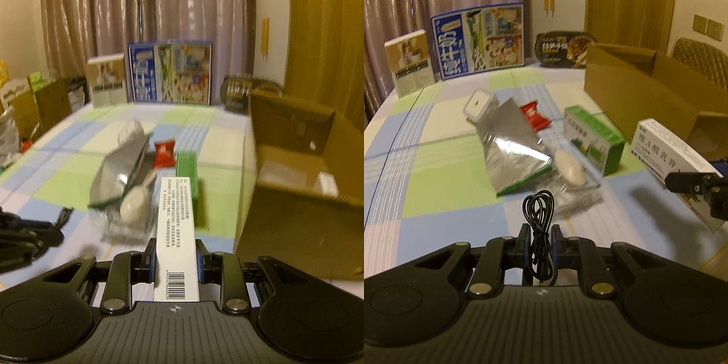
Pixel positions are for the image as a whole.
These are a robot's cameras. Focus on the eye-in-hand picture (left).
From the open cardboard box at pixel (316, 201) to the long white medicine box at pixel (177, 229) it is 0.115 metres.
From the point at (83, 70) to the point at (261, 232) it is 1.893 metres.
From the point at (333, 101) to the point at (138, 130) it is 0.766 metres.
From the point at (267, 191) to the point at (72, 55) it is 2.028 metres.
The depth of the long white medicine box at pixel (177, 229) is 0.130 metres.
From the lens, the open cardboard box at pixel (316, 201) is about 0.145 metres away.
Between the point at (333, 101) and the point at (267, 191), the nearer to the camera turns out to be the point at (267, 191).
